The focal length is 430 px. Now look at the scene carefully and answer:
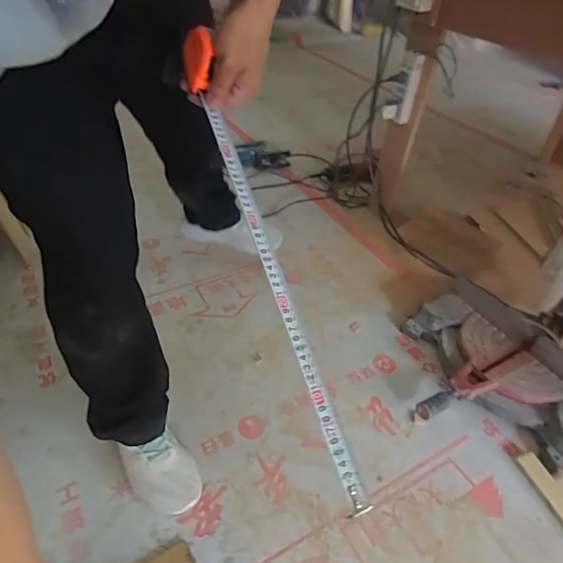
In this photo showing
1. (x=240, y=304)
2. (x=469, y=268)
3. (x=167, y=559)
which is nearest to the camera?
(x=167, y=559)

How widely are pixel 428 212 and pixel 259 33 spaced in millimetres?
1096

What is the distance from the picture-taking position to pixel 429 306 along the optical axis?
3.418 ft

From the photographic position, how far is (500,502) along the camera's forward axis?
768 mm

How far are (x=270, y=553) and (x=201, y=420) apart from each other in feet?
0.938

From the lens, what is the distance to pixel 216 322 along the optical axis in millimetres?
1075

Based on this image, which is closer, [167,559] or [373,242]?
[167,559]

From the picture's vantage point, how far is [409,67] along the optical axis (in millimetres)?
1132

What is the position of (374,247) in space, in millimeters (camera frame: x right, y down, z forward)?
(294, -108, 1359)

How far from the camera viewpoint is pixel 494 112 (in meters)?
1.977

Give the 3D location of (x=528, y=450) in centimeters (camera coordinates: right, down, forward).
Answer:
(48.4, 33.3, 84.5)

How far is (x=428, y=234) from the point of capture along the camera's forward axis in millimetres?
1368

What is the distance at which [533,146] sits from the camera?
68.60 inches

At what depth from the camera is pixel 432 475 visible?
2.646ft

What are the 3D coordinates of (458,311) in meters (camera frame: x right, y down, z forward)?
(0.427, 0.072, 1.040)

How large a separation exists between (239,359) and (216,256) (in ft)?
1.157

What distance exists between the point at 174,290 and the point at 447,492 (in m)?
0.771

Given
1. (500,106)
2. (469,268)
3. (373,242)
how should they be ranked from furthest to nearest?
(500,106) > (373,242) > (469,268)

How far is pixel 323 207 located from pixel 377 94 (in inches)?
15.76

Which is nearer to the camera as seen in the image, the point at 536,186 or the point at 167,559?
the point at 167,559

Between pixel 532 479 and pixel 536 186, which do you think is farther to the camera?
pixel 536 186

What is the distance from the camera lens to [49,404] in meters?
0.899

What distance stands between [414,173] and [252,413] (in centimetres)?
130.1
